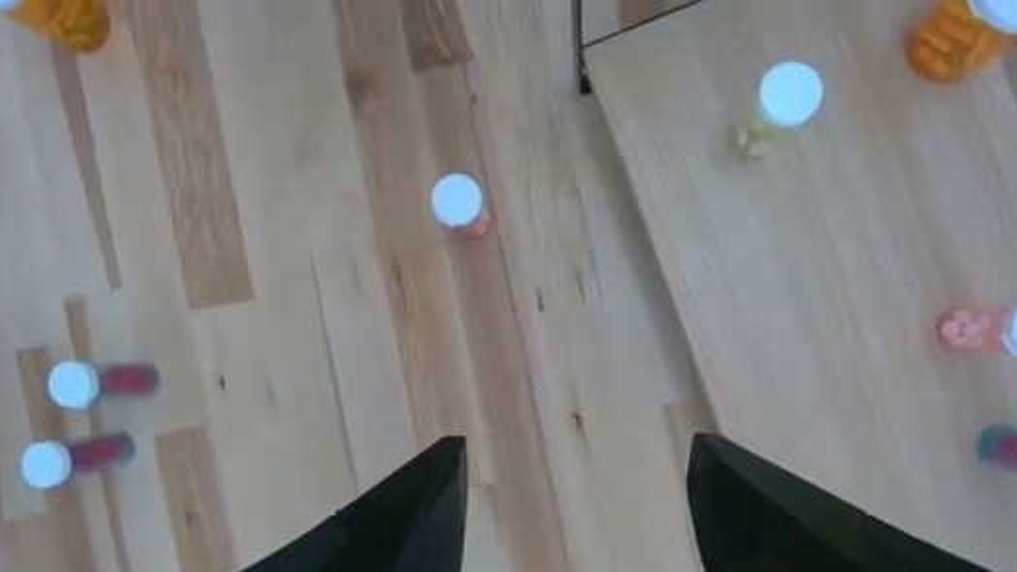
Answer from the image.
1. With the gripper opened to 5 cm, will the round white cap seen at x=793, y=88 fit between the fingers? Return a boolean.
True
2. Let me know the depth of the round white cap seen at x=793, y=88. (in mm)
Around 273 mm
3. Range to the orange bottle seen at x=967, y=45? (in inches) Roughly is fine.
Around 12 in
